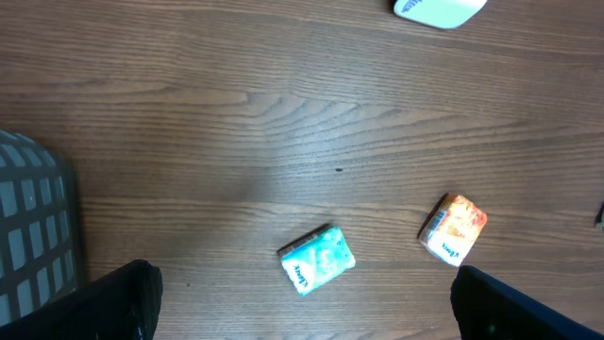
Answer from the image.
### What distance along the pointing axis separates the jaws from the grey gridded bin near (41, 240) in centimetres?
11.5cm

### fingertips to the teal packet, forward component along the gripper's pointing direction only in centimetres?
19.3cm

### left/right distance from the fingertips to the teal packet
Give it in centimetres.
right: 1.5cm

